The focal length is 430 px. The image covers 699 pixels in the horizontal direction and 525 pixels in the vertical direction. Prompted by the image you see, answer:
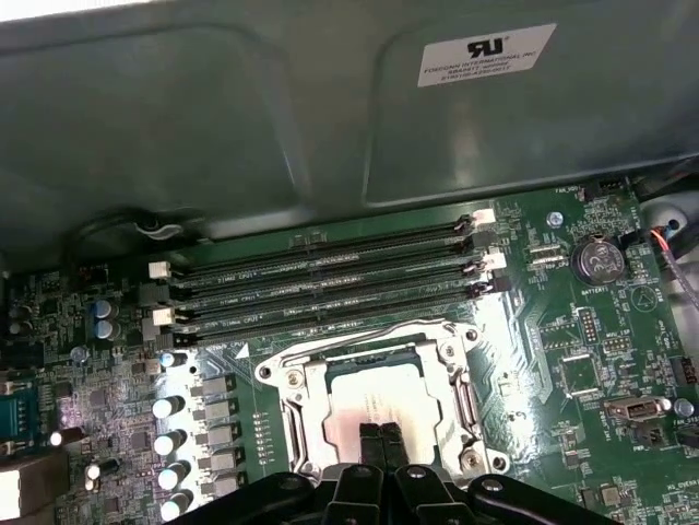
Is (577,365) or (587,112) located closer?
(587,112)

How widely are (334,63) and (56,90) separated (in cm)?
6.1

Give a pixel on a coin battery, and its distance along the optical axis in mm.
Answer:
[597,261], 198 mm

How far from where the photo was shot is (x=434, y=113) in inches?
5.01

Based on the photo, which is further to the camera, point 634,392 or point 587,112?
point 634,392

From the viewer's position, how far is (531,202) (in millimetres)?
210

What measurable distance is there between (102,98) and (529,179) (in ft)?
0.574

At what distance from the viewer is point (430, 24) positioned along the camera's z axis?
0.090 meters

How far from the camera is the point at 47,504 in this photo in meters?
0.172

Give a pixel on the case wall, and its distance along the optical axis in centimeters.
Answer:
[218,109], 11.0 centimeters

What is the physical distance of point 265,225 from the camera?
20.5cm

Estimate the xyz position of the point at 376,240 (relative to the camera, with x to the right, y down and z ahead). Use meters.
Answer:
(0.013, -0.013, 0.203)

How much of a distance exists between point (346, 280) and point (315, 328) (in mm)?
26

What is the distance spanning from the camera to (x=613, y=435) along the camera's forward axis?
190mm

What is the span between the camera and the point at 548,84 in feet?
0.397

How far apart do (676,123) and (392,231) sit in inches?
4.72

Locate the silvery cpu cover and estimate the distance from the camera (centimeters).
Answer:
(297, 410), 18.5 centimeters

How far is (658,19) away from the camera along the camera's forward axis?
0.329 ft

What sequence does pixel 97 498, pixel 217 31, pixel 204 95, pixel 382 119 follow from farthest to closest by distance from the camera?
1. pixel 97 498
2. pixel 382 119
3. pixel 204 95
4. pixel 217 31

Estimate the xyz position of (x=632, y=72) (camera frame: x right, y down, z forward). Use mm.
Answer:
(81, -56, 122)
